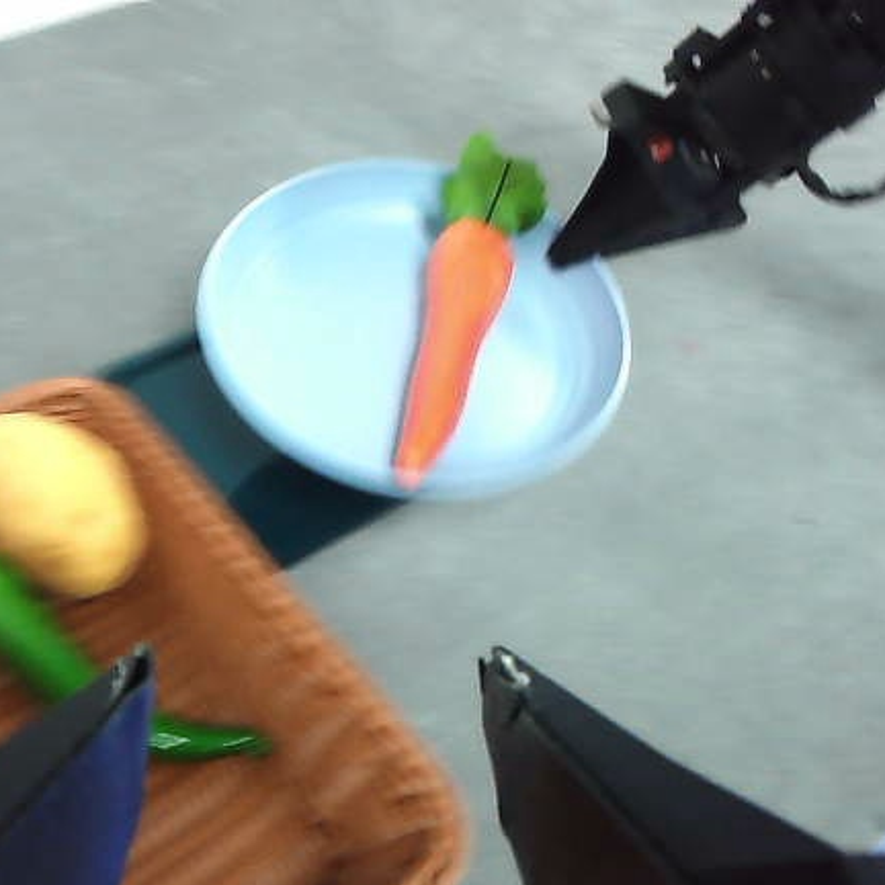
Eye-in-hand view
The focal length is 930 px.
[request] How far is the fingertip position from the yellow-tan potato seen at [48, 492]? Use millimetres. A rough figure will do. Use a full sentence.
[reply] The fingertips are 305 mm from the yellow-tan potato seen at [48, 492].
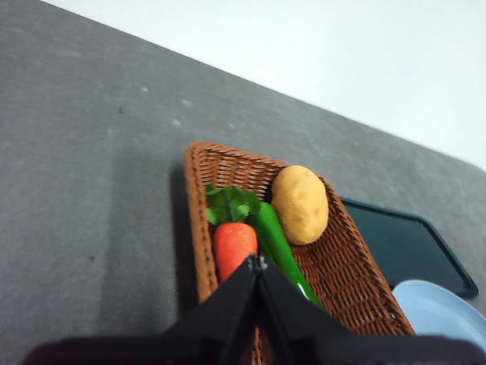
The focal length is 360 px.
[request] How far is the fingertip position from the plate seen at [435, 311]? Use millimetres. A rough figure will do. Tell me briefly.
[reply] The fingertips are 423 mm from the plate seen at [435, 311].
